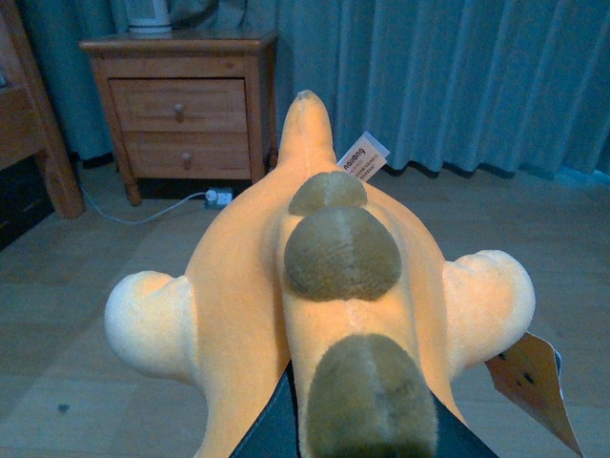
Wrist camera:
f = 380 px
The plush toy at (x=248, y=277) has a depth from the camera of 0.127m.
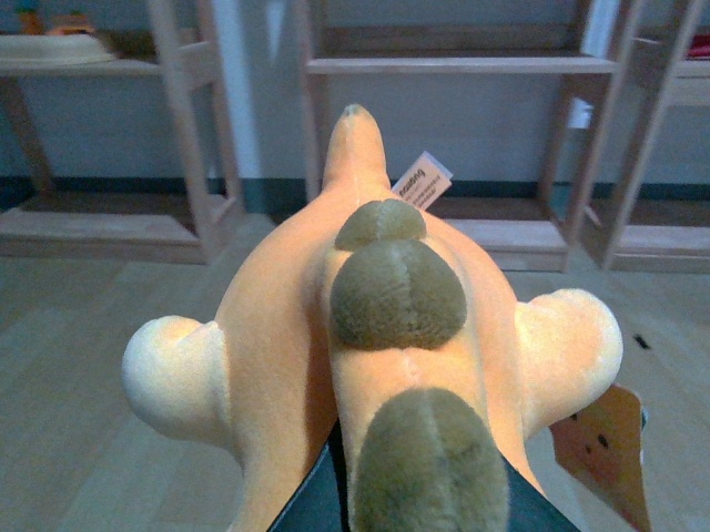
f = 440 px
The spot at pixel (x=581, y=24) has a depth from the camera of 1.014m.
